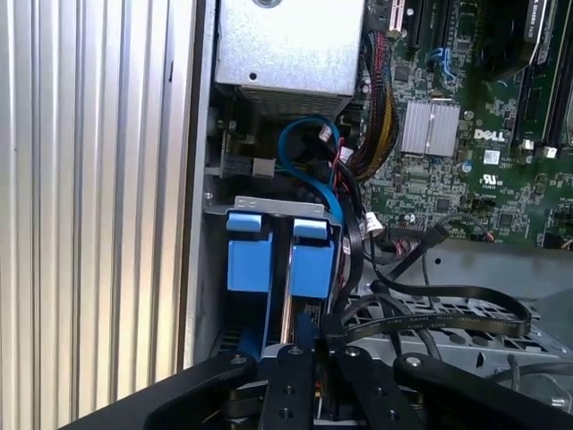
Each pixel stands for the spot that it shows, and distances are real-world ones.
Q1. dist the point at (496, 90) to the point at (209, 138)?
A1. I'd say 25.5 centimeters.

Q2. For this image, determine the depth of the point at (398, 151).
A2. I'd say 30.1 centimeters.

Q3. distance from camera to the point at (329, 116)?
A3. Roughly 21.3 centimeters from the viewpoint.

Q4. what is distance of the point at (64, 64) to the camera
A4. Somewhere near 31.2 centimeters.

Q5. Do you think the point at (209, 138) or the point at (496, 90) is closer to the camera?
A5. Pretty sure it's the point at (209, 138).

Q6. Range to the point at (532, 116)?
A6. Somewhere near 27.9 centimeters.

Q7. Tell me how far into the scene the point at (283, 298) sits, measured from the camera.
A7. Estimated at 19.1 centimeters.

